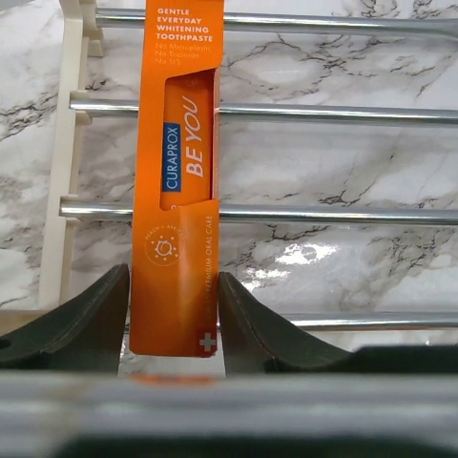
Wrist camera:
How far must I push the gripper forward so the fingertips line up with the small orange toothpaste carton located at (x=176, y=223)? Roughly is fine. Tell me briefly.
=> 14 mm along the approach axis.
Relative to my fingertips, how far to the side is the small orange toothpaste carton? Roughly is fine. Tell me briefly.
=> Around 2 mm right.
